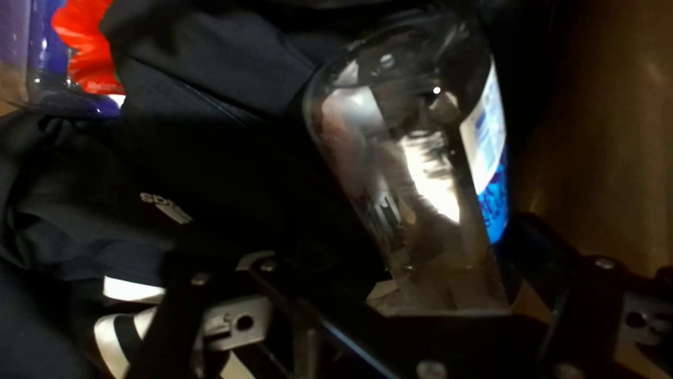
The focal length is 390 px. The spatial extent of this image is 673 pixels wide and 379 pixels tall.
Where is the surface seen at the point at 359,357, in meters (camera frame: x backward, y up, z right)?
(-0.076, -0.033, 0.004)

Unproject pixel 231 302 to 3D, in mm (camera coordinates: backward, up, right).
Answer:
(-109, -32, -30)

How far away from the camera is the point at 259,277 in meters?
0.11

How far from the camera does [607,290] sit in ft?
0.32

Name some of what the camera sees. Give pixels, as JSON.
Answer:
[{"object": "purple container", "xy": [47, 57]}, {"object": "loose black cloth", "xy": [210, 158]}]

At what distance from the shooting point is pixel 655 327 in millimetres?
113

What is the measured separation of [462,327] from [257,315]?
0.06m

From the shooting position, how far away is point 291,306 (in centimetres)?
9.5

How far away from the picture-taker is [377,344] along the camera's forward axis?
0.08 metres

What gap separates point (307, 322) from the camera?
90 millimetres

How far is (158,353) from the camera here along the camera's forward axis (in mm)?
81

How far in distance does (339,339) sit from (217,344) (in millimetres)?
46

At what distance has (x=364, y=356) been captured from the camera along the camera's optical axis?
0.248ft
